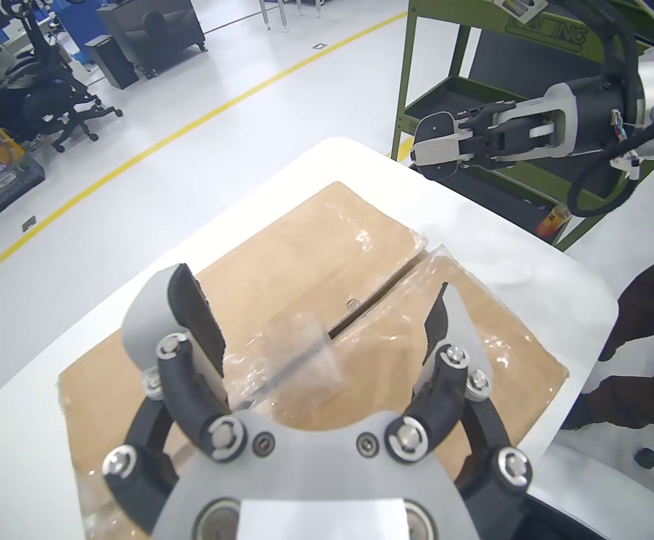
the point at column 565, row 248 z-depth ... 65.5 cm
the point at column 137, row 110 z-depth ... 215.4 cm
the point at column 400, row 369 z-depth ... 15.7 cm
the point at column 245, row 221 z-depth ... 46.2 cm
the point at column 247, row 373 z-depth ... 16.8 cm
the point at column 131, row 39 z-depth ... 218.9 cm
